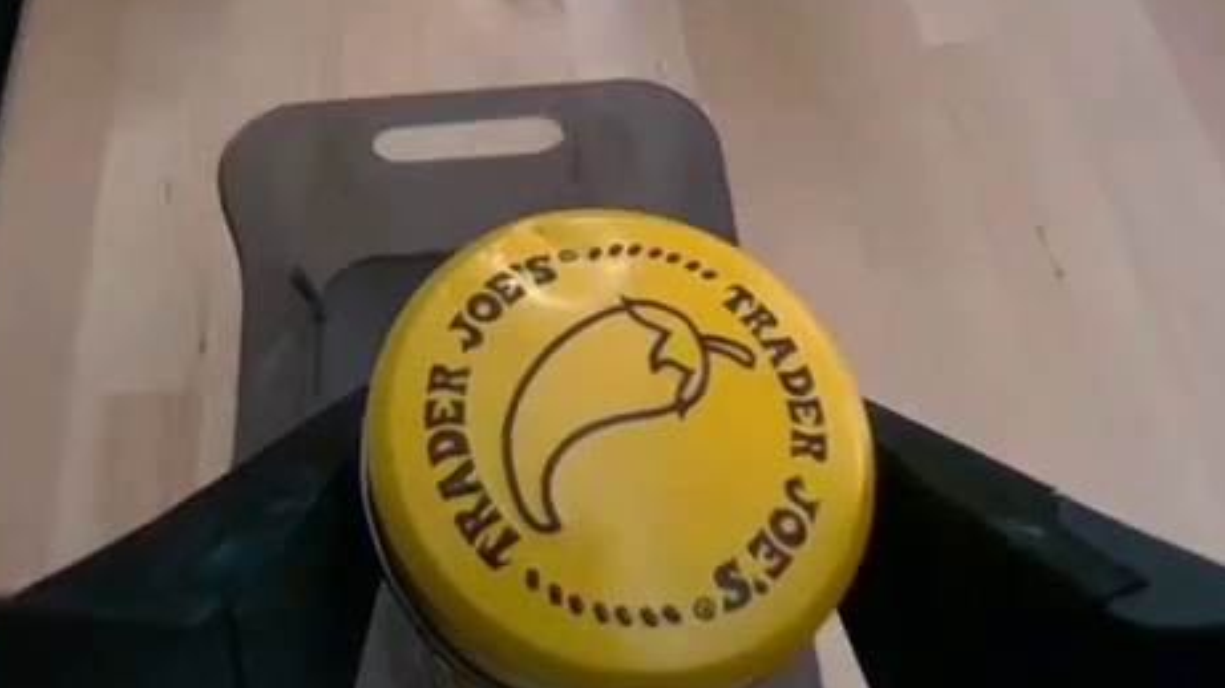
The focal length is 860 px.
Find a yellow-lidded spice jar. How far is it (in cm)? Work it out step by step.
Position in the image: (617, 452)
Endpoints: (362, 464), (872, 464)
Apparent size = 872 - 362 = 510 px
Actual size ~ 4.6 cm
Depth = focal length * actual size / apparent size = 860 * 4.6 / 510 = 7.8 cm
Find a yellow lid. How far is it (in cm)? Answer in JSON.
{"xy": [439, 596], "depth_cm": 7.2}
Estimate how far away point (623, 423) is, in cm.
7.7
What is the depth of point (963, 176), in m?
0.315
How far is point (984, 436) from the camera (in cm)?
27.6
